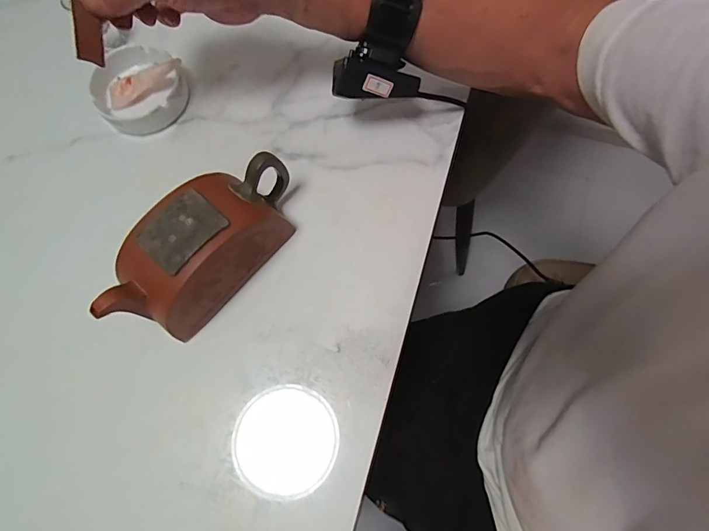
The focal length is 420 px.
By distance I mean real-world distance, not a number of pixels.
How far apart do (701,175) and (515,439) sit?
25.4 centimetres

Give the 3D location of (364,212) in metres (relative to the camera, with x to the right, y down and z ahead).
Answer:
(0.009, -0.049, 0.383)

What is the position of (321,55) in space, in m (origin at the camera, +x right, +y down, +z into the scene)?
(-0.034, -0.216, 0.428)

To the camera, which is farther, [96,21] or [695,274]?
[96,21]

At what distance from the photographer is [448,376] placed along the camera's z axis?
0.565m

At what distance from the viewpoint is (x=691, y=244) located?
9.97 inches

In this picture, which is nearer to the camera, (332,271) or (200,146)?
(332,271)

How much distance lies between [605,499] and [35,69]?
2.315 ft

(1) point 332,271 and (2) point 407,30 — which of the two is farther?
(1) point 332,271

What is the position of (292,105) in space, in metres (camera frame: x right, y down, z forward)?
(-0.063, -0.161, 0.418)

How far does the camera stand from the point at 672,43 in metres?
0.232

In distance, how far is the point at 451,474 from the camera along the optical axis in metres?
0.517

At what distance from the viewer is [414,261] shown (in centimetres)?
36.7

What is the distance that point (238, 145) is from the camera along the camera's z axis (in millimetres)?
405

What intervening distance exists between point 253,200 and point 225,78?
0.192m

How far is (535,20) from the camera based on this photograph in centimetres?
29.6

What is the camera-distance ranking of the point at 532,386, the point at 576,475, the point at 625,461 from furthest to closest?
the point at 532,386 → the point at 576,475 → the point at 625,461

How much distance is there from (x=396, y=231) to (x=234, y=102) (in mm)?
216

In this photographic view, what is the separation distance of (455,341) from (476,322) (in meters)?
0.040

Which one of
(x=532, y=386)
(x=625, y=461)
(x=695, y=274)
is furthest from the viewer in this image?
(x=532, y=386)

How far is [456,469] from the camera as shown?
0.520 meters

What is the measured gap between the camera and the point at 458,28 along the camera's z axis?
1.015 ft
